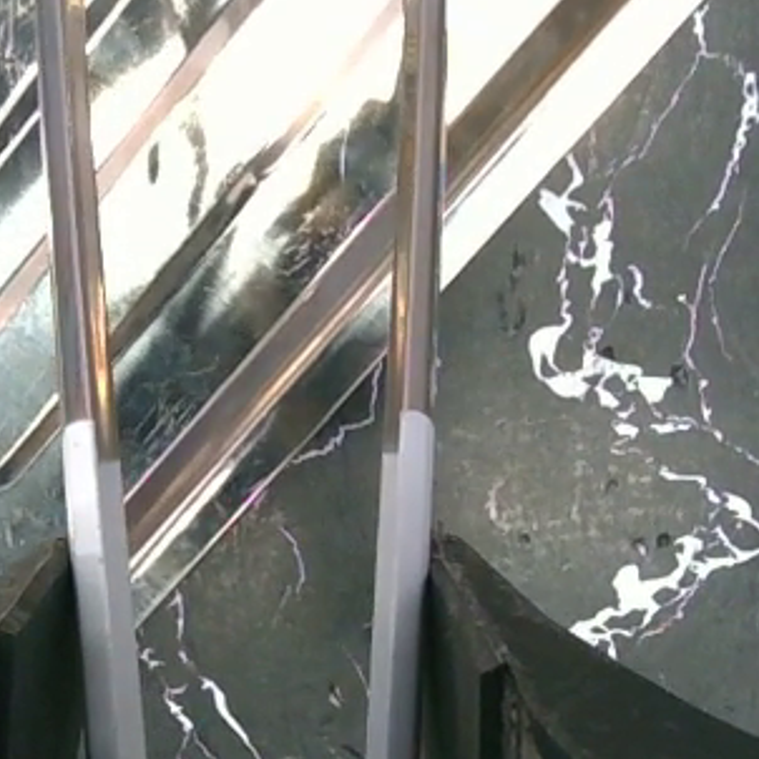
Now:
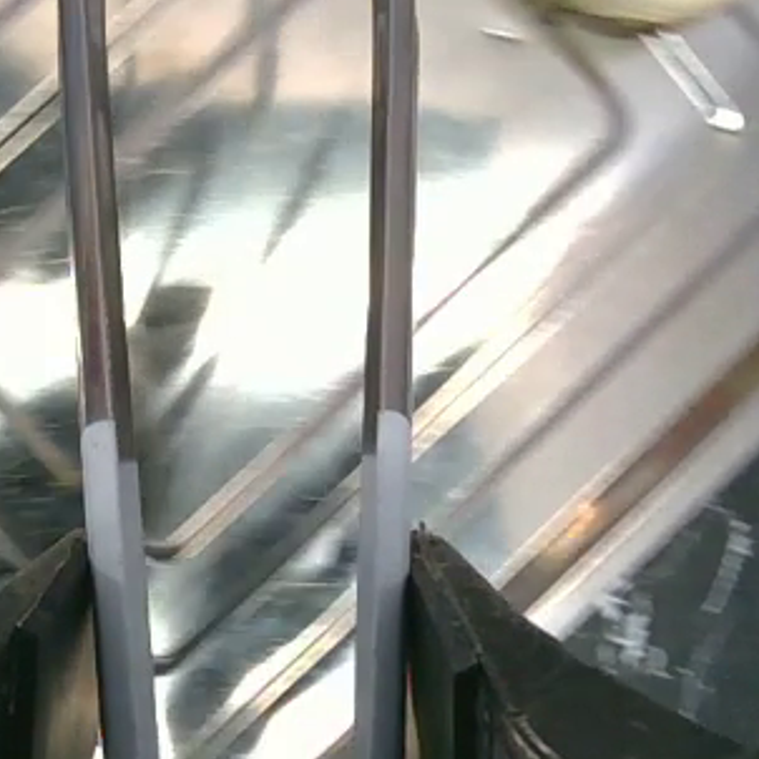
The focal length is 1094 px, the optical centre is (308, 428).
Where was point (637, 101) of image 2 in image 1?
out of view
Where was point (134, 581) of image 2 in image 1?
moved
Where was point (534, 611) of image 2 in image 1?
[443, 225]
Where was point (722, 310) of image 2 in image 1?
out of view
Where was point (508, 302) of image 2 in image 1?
out of view
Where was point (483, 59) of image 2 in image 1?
out of view
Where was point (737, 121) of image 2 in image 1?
out of view
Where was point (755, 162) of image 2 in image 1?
out of view
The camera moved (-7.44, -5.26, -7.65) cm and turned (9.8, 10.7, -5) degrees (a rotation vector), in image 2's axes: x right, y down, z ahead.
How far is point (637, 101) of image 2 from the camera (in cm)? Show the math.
Match in image 1: out of view, so can't triangulate
Depth by eye: about 29.5 cm
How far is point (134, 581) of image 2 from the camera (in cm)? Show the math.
Match in image 1: it moved, so can't triangulate
Depth by eye: about 12.9 cm
